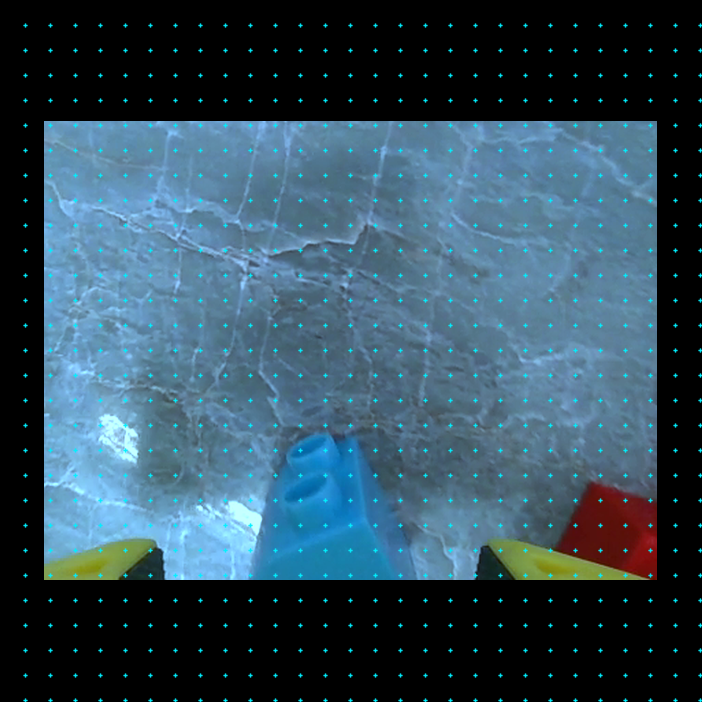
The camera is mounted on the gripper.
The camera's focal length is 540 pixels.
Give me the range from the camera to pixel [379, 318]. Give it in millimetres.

101 mm

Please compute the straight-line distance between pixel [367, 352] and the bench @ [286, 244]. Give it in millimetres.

25 mm

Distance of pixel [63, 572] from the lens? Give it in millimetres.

73 mm

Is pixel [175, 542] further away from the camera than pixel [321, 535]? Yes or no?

yes

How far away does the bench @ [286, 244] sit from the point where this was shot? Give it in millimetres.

97 mm

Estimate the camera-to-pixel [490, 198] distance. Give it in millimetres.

97 mm

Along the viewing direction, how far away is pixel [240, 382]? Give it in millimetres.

103 mm

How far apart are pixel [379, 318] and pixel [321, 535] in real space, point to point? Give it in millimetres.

42 mm

